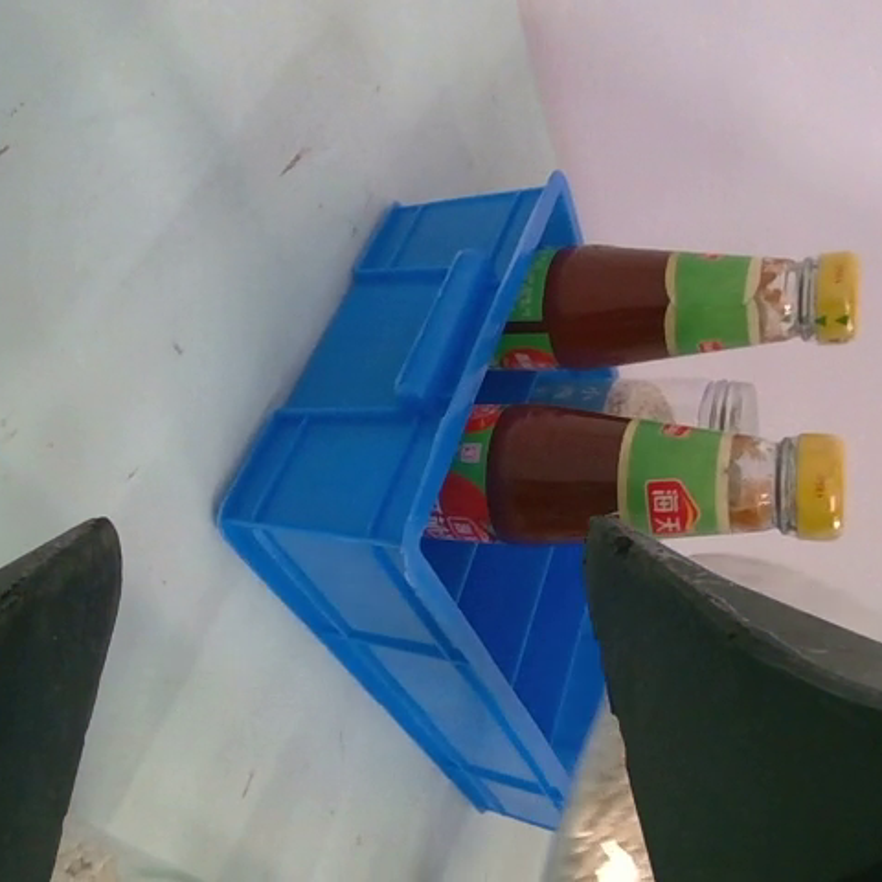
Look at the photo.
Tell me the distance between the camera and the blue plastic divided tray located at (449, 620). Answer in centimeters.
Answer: 26.6 cm
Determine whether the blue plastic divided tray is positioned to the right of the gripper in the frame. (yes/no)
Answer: yes
